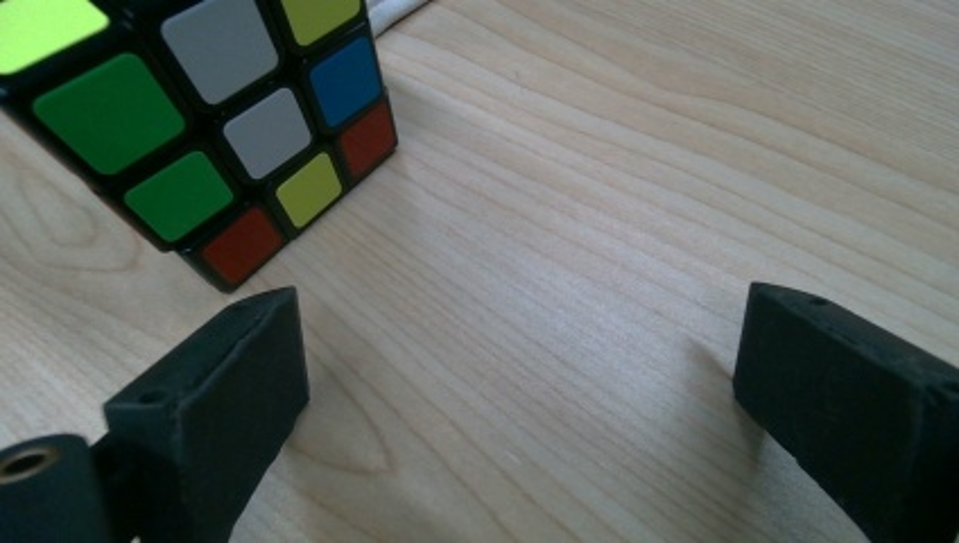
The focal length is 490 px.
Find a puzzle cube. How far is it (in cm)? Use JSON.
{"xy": [193, 111], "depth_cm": 8.1}
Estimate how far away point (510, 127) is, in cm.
13.2
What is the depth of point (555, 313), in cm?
10.7
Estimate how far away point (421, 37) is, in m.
0.149
